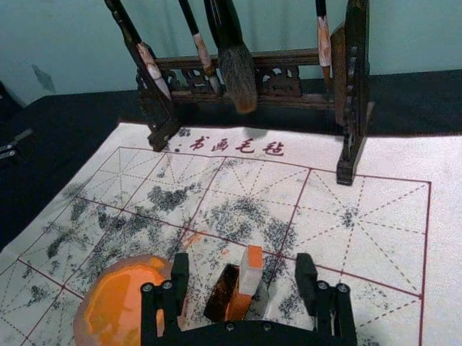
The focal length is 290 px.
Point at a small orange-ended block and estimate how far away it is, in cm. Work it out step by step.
Location: (250, 269)
Edge pixels: (237, 281), (257, 287)
Apparent size = √((257 − 237)² + (287 − 281)²) = 21 px
Physical size ≈ 1.2 cm
Distance from the camera = focal length × physical size ÷ apparent size = 290 × 1.2 ÷ 21 = 16.6 cm
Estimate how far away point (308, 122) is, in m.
0.331
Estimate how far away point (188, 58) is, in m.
0.308
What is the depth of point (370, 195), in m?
0.244
